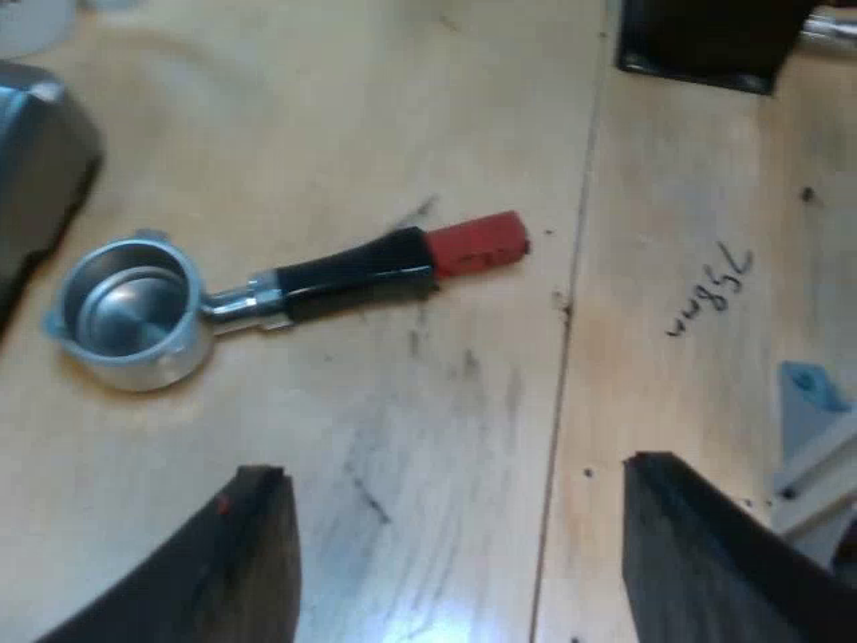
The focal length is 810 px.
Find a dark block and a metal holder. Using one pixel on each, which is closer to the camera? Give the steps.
Dark block: at (702, 40), depth ≈ 45.2 cm
Metal holder: at (129, 314), depth ≈ 35.5 cm
Depths: 35.5 < 45.2
Closer: metal holder
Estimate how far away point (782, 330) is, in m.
0.39
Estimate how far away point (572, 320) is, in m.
0.39
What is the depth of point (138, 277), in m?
0.36
